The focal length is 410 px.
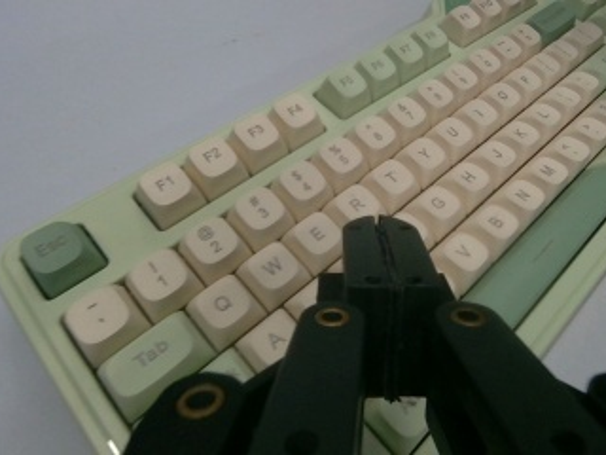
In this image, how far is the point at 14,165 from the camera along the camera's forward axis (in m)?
0.193

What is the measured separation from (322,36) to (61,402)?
22.9 cm

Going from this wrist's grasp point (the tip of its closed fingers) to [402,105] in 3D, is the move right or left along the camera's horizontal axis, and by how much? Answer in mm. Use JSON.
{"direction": "right", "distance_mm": 24}

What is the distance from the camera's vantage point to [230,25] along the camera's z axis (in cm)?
25.8

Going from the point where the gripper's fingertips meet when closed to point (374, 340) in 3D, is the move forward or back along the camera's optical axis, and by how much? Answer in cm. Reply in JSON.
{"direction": "back", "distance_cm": 3.5}

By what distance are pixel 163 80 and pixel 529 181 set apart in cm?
19.0

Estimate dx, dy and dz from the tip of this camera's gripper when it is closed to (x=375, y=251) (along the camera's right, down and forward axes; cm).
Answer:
(-0.3, -0.1, -2.4)

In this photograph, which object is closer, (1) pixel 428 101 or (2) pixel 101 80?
(1) pixel 428 101

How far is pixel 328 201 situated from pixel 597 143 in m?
0.122

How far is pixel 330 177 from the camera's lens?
6.04 inches

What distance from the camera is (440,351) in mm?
67

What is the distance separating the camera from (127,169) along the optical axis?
0.192 metres

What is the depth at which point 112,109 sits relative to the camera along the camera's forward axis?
0.214 meters

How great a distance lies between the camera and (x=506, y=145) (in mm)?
171

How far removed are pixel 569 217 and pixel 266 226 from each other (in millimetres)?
113

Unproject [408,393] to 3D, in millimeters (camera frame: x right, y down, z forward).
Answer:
(20, 32, 78)

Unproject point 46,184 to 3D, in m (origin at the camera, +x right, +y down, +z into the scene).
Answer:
(-0.112, -0.019, 0.187)

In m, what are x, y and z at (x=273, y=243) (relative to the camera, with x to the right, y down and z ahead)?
(-0.009, 0.005, 0.138)

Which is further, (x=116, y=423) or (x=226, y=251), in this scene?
(x=226, y=251)

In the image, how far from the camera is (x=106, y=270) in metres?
0.132

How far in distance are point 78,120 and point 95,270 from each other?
0.368 feet

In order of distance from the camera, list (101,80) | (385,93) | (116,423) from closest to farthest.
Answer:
1. (116,423)
2. (385,93)
3. (101,80)

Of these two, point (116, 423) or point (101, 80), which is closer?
point (116, 423)

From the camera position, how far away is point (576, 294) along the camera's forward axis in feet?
0.446

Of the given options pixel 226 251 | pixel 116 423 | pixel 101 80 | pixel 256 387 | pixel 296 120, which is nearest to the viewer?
pixel 256 387

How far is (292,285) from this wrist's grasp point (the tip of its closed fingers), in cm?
3.3

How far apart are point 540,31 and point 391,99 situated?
10.1 cm
